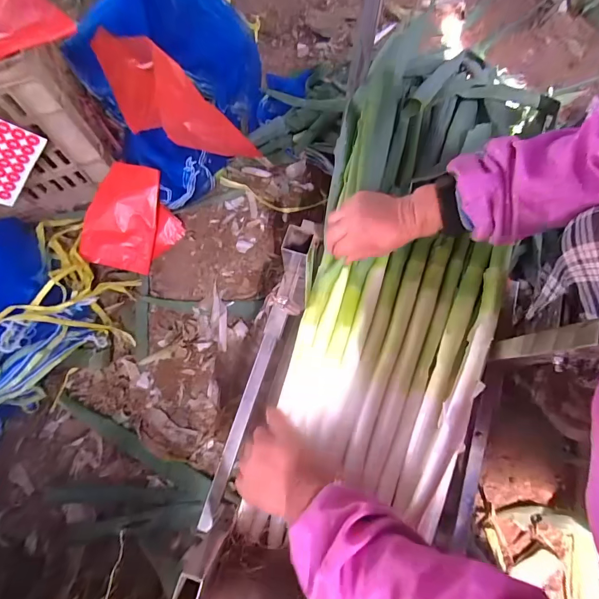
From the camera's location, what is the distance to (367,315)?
1.667 ft

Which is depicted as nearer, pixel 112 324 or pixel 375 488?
pixel 375 488

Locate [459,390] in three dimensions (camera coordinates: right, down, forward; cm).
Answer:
(20.0, 11.3, 45.2)

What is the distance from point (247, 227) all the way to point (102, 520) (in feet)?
1.988

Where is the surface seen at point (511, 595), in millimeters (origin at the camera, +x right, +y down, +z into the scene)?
(152, 211, 265)

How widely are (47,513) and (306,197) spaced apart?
30.37 inches

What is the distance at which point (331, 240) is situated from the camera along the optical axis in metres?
0.466

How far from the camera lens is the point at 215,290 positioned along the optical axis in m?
0.764

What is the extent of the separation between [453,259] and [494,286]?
0.071 meters

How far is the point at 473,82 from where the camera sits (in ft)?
1.876

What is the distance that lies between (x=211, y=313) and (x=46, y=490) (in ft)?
1.362

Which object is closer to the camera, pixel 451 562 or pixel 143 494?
pixel 451 562

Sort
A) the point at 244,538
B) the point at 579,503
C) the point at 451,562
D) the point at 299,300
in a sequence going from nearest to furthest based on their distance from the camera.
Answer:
the point at 451,562 < the point at 244,538 < the point at 299,300 < the point at 579,503

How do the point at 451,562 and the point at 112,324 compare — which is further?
the point at 112,324

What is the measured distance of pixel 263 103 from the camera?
89.0 cm

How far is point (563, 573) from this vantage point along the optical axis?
0.600m

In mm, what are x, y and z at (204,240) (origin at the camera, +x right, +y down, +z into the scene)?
(-212, -133, 795)

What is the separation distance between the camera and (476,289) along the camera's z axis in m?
0.501

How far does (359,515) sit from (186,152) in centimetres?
68.6

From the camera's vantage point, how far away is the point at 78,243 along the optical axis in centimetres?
73.3

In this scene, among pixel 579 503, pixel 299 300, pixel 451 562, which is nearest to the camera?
pixel 451 562

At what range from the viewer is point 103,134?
0.796 meters

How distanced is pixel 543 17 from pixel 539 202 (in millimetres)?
1070
